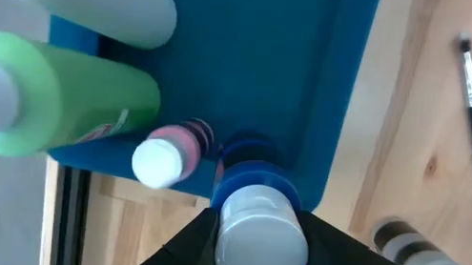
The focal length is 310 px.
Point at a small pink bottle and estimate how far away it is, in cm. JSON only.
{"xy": [166, 156], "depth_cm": 15.8}
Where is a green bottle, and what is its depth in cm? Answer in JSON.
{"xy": [18, 93], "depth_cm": 11.5}
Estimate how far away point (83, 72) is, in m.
0.14
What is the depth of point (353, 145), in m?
0.25
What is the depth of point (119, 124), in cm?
18.6
